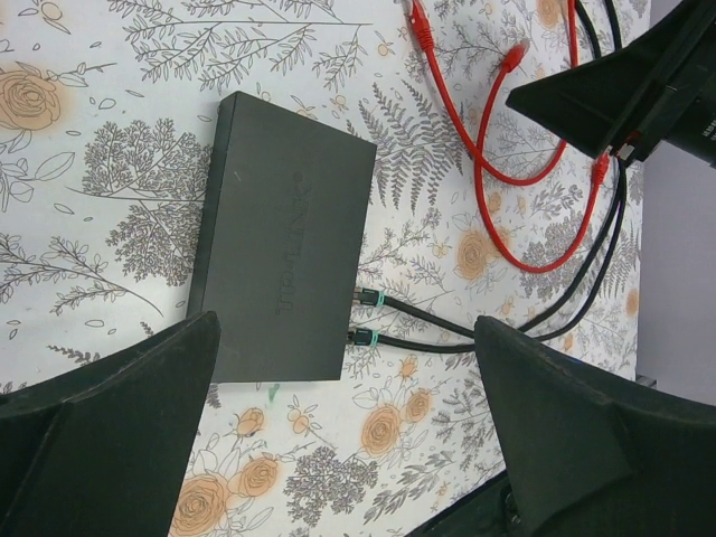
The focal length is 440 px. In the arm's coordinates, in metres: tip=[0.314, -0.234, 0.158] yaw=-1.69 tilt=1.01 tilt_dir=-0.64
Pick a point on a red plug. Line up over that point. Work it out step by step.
Red plug: at (418, 19)
Spot straight below the gripper: (220, 296)
Offset right in the image ≈ 0.157 m
Offset up in the image ≈ 0.197 m
Image right, in the arm's axes = (cos(yaw), sin(yaw)) = (cos(-1.69), sin(-1.69)) = (-0.119, -0.993)
Image up, in the arm's axes = (-sin(yaw), cos(yaw)) = (0.993, -0.119)
Move = offset right * image right + offset up * image up = 0.157 * (-0.119, -0.993) + 0.197 * (0.993, -0.119) = (0.177, -0.179) m
New position = tip + move = (0.314, -0.234) + (0.177, -0.179) = (0.491, -0.413) m
Distance to move = sqrt(0.177^2 + (-0.179)^2) = 0.252 m
Lined up to begin with (within 0.02 m)? 0.252 >= 0.02, so no
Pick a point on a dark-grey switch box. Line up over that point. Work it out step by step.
Dark-grey switch box: at (289, 178)
Spot straight below the gripper: (220, 296)
Offset right in the image ≈ 0.040 m
Offset up in the image ≈ 0.066 m
Image right, in the arm's axes = (cos(yaw), sin(yaw)) = (cos(-1.69), sin(-1.69)) = (-0.119, -0.993)
Image up, in the arm's axes = (-sin(yaw), cos(yaw)) = (0.993, -0.119)
Move = offset right * image right + offset up * image up = 0.040 * (-0.119, -0.993) + 0.066 * (0.993, -0.119) = (0.061, -0.048) m
New position = tip + move = (0.314, -0.234) + (0.061, -0.048) = (0.375, -0.282) m
Distance to move = sqrt(0.061^2 + (-0.048)^2) = 0.078 m
Lined up to begin with (within 0.02 m)? 0.078 >= 0.02, so no
